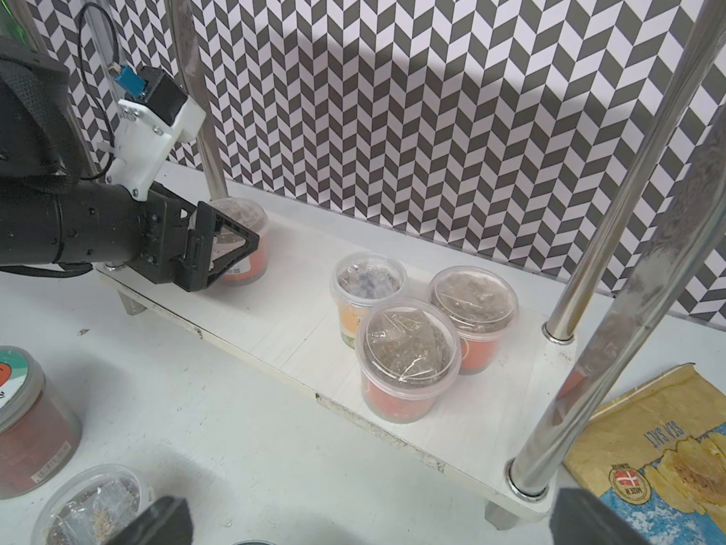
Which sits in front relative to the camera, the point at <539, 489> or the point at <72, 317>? The point at <539, 489>
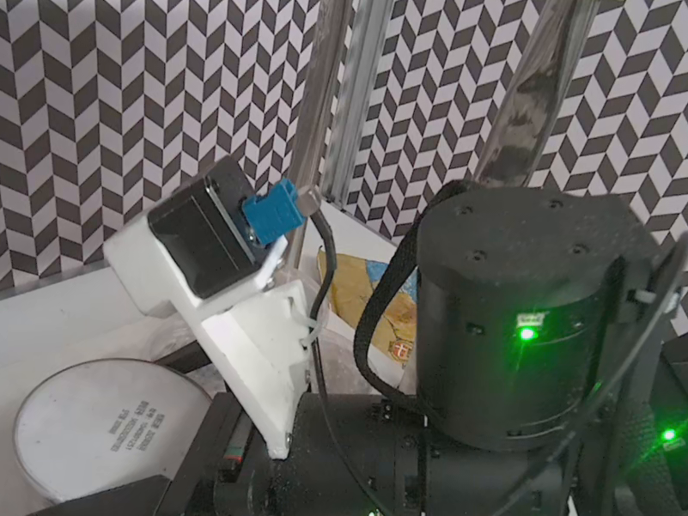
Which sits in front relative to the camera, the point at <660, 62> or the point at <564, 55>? The point at <564, 55>
